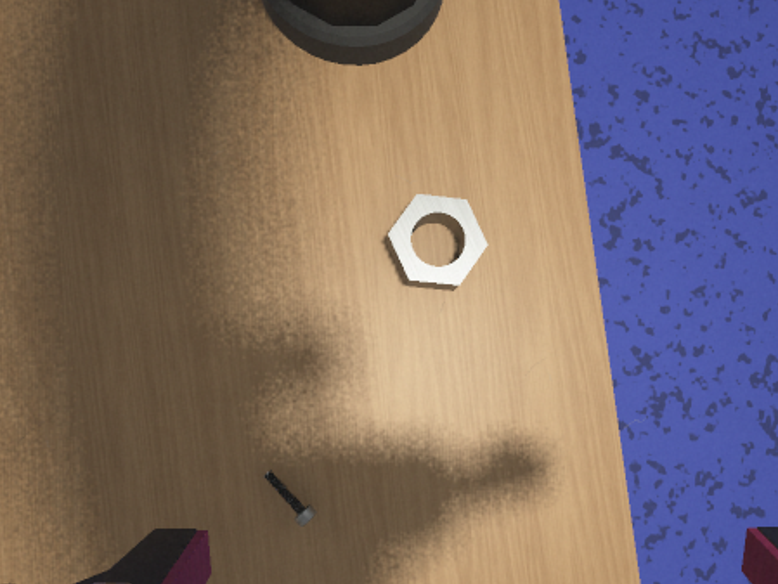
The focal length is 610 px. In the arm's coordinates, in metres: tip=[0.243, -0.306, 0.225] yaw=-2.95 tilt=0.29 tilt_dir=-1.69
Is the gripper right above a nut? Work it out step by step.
Nut: at (446, 217)
Where the gripper would land: (414, 440)
Offset right in the image: about 0.014 m
Offset up in the image: about 0.101 m
Image right, in the arm's axes = (cos(yaw), sin(yaw)) = (cos(-2.95), sin(-2.95)) = (-0.982, -0.190)
Image up, in the arm's axes = (-sin(yaw), cos(yaw)) = (0.190, -0.982)
Move = offset right * image right + offset up * image up = 0.014 * (-0.982, -0.190) + 0.101 * (0.190, -0.982) = (0.005, -0.102) m
Target = tip + move = (0.243, -0.306) + (0.005, -0.102) = (0.248, -0.408) m
Length of the move = sqrt(0.005^2 + (-0.102)^2) = 0.102 m
Lined up (within 0.02 m)? 0.102 >= 0.02, so no
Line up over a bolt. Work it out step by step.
Bolt: at (291, 499)
Where the gripper would land: (414, 440)
Offset right in the image: about -0.055 m
Offset up in the image: about -0.024 m
Image right, in the arm's axes = (cos(yaw), sin(yaw)) = (cos(-2.95), sin(-2.95)) = (-0.982, -0.190)
Image up, in the arm's axes = (-sin(yaw), cos(yaw)) = (0.190, -0.982)
Move = offset right * image right + offset up * image up = -0.055 * (-0.982, -0.190) + (-0.024) * (0.190, -0.982) = (0.049, 0.034) m
Target = tip + move = (0.243, -0.306) + (0.049, 0.034) = (0.292, -0.272) m
Length of the move = sqrt(0.049^2 + 0.034^2) = 0.060 m
Already lined up (within 0.02 m)? 0.060 >= 0.02, so no
